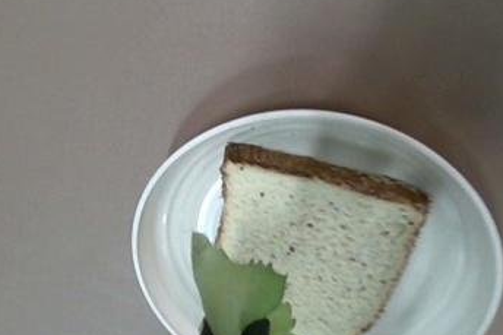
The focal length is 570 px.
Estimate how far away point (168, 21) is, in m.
0.28
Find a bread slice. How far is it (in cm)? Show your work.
Position in the image: (337, 227)
Edge pixels: (219, 233), (397, 279)
Size in pixels = sqrt((397 - 219)^2 + (279 - 233)^2) = 184 px
True size: about 10.0 cm
Distance from the camera = focal length * true size / size in pixels = 570 * 10.0 / 184 = 31.0 cm
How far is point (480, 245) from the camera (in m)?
0.29
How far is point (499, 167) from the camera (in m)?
0.28
